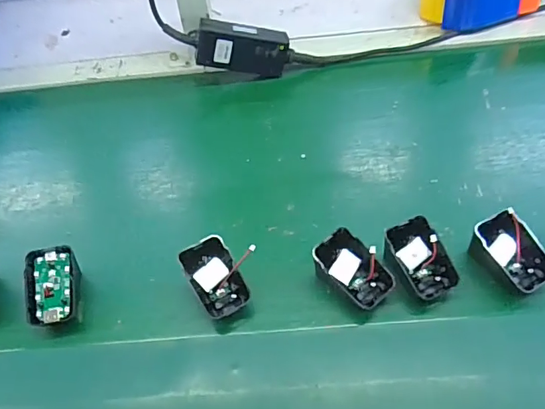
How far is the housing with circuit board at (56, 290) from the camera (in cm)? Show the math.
Edge pixels: (52, 246), (52, 325)
Actual size ≈ 7.2 cm
Size in pixels = 325 - 246 = 79 px
Focal length ≈ 470 px
Distance from the camera = focal length · actual size / size in pixels = 470 · 7.2 / 79 = 42.8 cm
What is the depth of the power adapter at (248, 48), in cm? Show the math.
Edge pixels: (197, 40), (289, 58)
Actual size ≈ 12.0 cm
Size in pixels = √((289 - 197)² + (58 - 40)²) = 94 px
Distance from the camera = focal length · actual size / size in pixels = 470 · 12.0 / 94 = 60.0 cm
